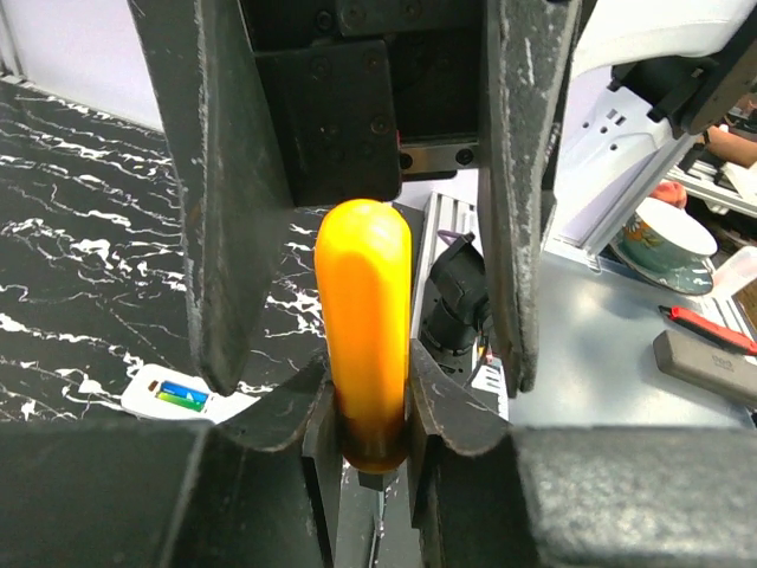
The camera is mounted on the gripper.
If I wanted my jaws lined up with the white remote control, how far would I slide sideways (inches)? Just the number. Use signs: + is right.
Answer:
-8.0
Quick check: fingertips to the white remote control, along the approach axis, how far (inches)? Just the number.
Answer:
4.7
